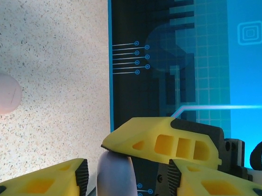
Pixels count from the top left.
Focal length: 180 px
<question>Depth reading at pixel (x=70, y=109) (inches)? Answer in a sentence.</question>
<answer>I'd say 15.1 inches.</answer>
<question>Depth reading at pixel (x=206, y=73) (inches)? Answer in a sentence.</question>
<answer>I'd say 25.2 inches.</answer>
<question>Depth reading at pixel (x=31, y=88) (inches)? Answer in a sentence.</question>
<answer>I'd say 10.9 inches.</answer>
